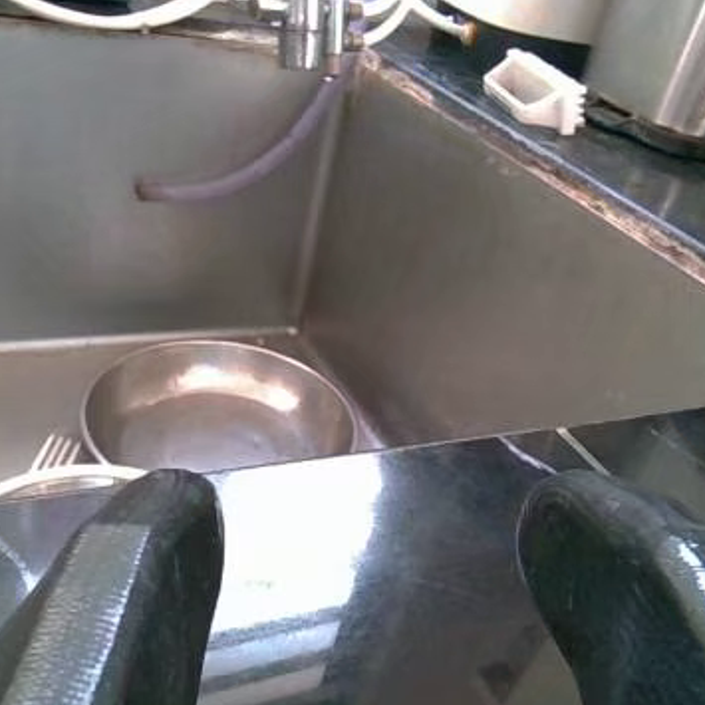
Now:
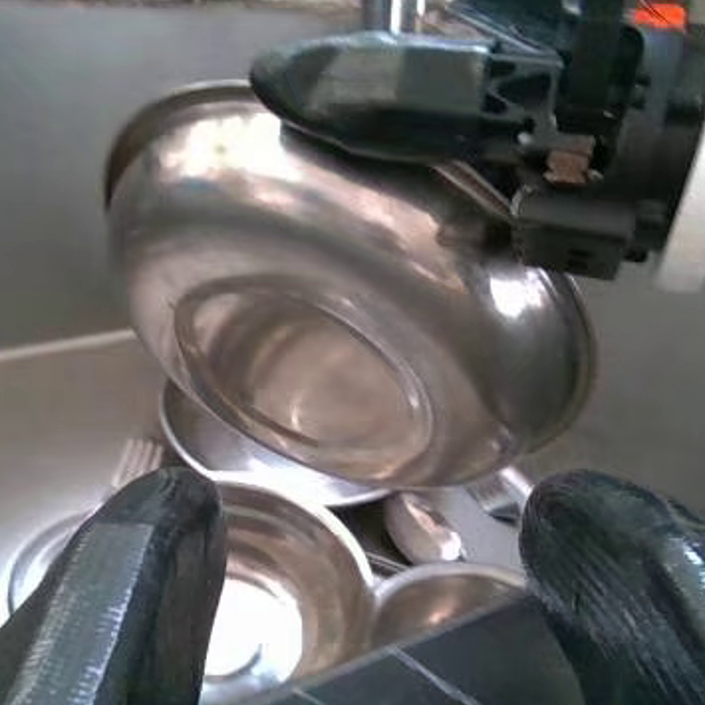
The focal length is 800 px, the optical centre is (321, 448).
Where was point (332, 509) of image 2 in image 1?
hidden
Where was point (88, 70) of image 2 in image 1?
[40, 89]
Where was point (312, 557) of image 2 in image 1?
hidden
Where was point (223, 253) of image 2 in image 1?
moved
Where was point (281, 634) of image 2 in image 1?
hidden
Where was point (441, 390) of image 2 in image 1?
moved
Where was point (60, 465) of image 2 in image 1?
out of view
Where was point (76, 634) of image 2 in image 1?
on the gripper
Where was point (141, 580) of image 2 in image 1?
on the gripper
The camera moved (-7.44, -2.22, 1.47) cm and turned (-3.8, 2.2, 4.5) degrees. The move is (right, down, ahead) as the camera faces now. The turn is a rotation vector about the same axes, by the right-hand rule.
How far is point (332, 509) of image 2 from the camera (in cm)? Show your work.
Same point in image 1: hidden, so can't triangulate
Depth by eye: about 46.0 cm
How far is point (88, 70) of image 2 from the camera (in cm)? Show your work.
Same point in image 1: (40, 89)
Lens distortion: small
With the camera's turn undone = (40, 89) rotated by (3.8, -2.2, -4.5) degrees = (-36, 43)
Shift in x = -36 - 88 = -124 px
Pixels from centre = -36 - 321 = -357 px
Depth = (focal length * move right - pixels from centre * move ahead) / shift = (800 * (-7.44) - (-357) * 1.47) / (-124) = (-5952 - (-524.79)) / (-124) = -5427.21 / (-124) = 43.8 cm
